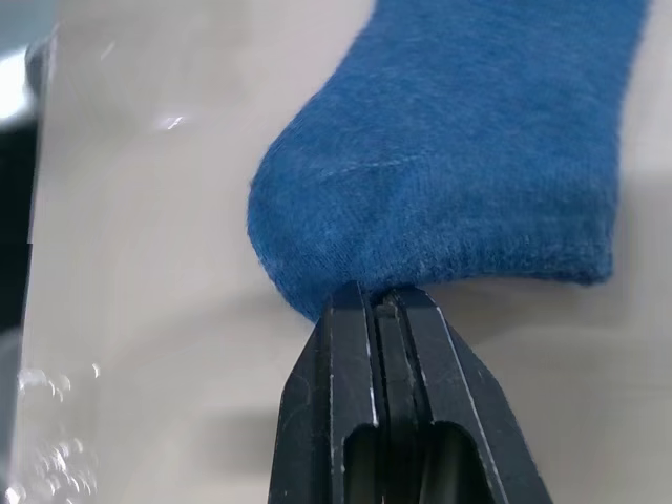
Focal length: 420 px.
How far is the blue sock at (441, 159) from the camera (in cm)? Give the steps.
Real size: about 9.0 cm
Opposite edges: (264, 159), (617, 159)
Size in pixels = 617 - 264 = 353 px
Depth = focal length * real size / size in pixels = 420 * 9.0 / 353 = 10.7 cm
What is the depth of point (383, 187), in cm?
10.2
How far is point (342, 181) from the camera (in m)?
0.105
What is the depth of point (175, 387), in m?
0.100
